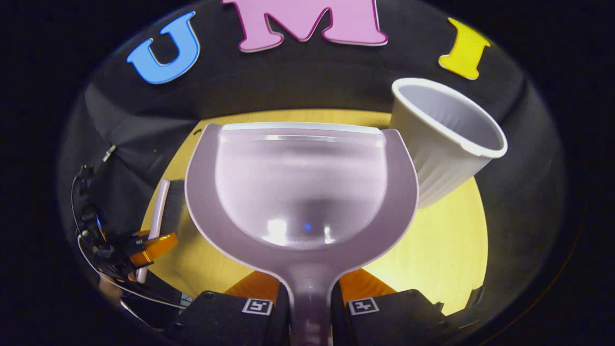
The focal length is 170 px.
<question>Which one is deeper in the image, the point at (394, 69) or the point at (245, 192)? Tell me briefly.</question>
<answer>The point at (394, 69), I'd say.</answer>
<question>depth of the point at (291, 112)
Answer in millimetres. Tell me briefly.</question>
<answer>595 mm or so.</answer>
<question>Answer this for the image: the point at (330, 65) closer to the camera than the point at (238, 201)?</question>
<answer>No.</answer>
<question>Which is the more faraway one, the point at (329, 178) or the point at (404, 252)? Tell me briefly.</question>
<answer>Farther: the point at (404, 252)</answer>
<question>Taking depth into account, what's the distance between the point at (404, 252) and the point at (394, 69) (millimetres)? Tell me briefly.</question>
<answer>They're about 514 mm apart.</answer>
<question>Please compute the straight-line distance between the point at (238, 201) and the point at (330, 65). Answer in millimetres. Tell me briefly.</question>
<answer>About 429 mm.</answer>
